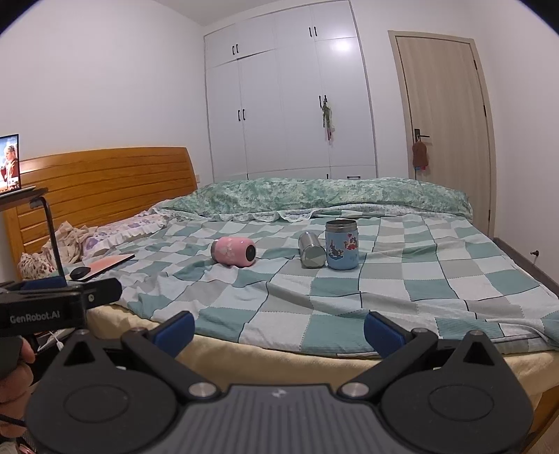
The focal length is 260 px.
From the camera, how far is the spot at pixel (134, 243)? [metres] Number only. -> 1.092
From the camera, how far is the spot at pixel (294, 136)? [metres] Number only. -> 2.270
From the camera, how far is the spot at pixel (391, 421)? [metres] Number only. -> 0.043
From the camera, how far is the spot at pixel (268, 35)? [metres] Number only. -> 1.967
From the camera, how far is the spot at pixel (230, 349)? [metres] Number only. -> 0.355
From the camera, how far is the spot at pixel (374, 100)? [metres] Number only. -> 1.908
